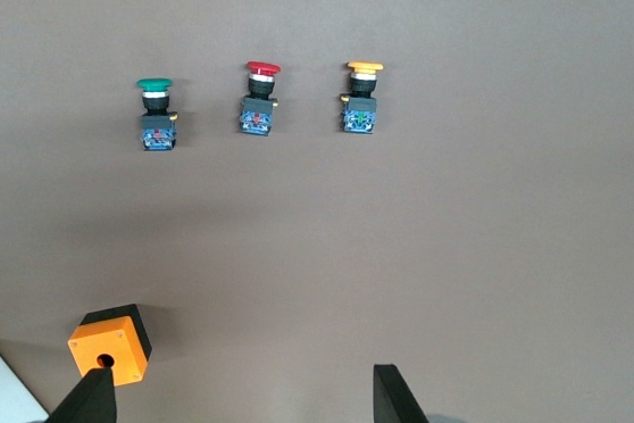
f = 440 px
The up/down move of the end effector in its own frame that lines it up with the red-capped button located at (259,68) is 7.0 in up.
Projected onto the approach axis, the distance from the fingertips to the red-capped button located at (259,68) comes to 12.8 in.
